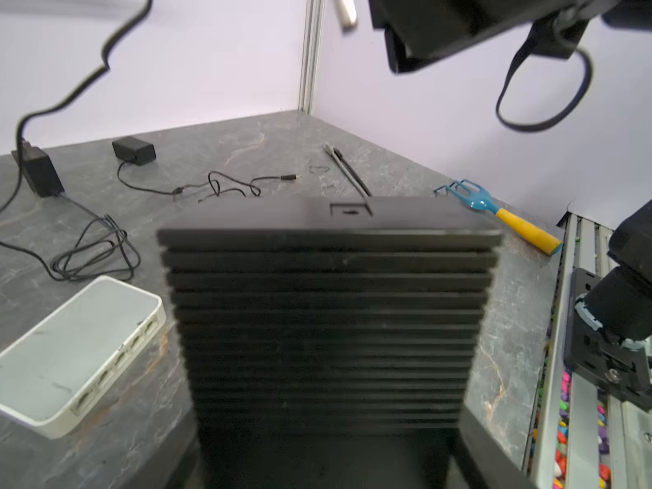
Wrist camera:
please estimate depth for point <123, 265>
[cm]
approx. 29.0 cm

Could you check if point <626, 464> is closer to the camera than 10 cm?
no

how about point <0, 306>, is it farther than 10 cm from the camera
yes

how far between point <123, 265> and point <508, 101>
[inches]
approx. 28.1 in

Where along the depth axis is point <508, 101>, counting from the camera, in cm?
approx. 56.5 cm

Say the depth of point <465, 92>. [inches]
approx. 23.7 in

